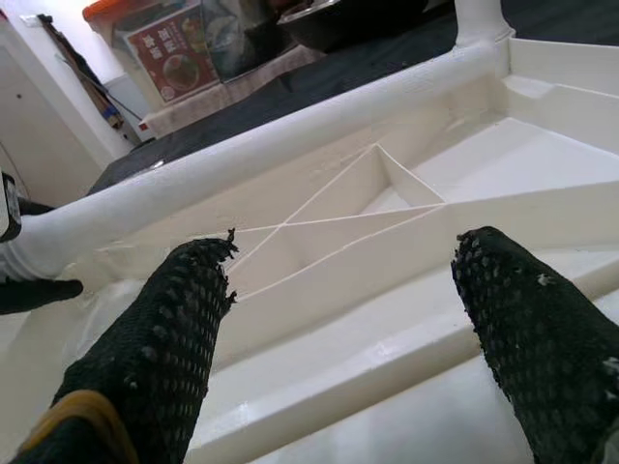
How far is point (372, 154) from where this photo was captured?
0.813ft

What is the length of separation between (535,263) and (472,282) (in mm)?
17

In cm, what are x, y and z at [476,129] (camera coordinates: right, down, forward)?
(12.0, -7.1, 27.9)

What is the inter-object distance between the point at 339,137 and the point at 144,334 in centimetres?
21.6

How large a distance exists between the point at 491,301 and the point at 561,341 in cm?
2.1

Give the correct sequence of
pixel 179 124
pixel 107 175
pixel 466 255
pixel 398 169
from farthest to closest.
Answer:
pixel 179 124, pixel 107 175, pixel 398 169, pixel 466 255

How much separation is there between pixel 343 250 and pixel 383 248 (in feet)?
0.057

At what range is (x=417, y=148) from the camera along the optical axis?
284 mm

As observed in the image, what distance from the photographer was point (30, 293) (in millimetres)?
231

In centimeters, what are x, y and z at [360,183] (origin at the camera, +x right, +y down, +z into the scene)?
(3.3, -2.8, 24.5)

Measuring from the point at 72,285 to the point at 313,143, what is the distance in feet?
0.597

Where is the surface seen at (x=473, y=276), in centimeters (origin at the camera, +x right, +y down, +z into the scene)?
(3.8, 1.1, 9.1)

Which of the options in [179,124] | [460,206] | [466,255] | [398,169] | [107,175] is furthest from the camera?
[179,124]

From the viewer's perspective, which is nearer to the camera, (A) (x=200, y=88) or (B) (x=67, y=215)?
(B) (x=67, y=215)

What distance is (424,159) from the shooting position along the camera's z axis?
27.4 cm

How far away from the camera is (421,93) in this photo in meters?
0.266

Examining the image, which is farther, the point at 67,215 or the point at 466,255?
the point at 67,215

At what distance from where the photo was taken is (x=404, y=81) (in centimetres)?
26.3

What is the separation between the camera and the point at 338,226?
0.674ft

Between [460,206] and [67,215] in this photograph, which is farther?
[67,215]

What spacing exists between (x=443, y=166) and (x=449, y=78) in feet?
0.212

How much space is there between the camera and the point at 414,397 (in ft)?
0.397

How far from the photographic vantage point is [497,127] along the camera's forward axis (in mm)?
270
